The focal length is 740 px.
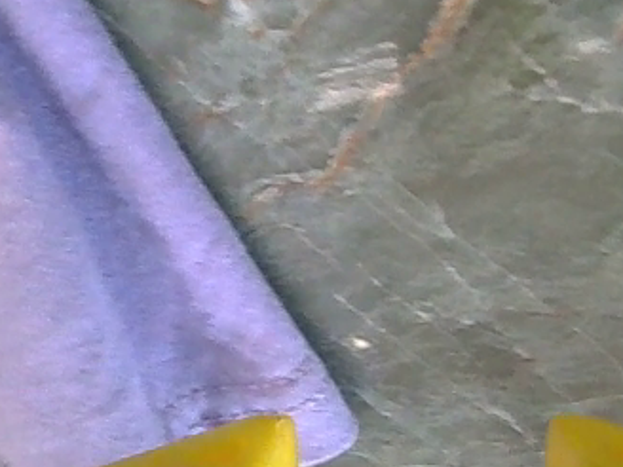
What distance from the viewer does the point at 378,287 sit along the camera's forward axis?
0.399 ft

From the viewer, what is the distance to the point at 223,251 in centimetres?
12.6

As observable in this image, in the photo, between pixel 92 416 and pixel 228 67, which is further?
pixel 92 416

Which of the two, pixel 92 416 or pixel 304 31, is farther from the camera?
pixel 92 416

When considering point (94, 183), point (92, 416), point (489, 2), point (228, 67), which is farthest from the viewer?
point (92, 416)

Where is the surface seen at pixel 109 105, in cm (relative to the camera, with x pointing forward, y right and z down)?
(11.2, -2.9, -1.9)

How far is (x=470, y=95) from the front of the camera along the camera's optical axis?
90 mm

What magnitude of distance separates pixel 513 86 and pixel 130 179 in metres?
0.064

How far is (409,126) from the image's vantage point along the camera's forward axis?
9.7cm

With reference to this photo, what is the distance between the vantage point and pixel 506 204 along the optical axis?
0.100m

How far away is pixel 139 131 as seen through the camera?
11.4 centimetres

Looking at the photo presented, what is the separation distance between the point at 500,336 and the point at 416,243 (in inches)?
0.88

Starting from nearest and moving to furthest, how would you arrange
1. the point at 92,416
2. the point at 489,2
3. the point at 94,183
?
the point at 489,2 < the point at 94,183 < the point at 92,416

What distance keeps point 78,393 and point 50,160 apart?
0.050 metres

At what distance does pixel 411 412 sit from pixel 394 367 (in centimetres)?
1.4

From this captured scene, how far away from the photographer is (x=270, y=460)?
0.082m

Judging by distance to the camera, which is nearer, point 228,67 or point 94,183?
point 228,67

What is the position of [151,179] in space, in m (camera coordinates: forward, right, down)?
(0.120, -0.024, -0.009)

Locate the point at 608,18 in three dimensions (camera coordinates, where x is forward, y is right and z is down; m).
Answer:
(0.076, 0.032, -0.023)

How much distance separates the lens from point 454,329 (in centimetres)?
12.2

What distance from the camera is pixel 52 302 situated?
0.458 ft

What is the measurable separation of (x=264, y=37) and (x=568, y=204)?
46mm
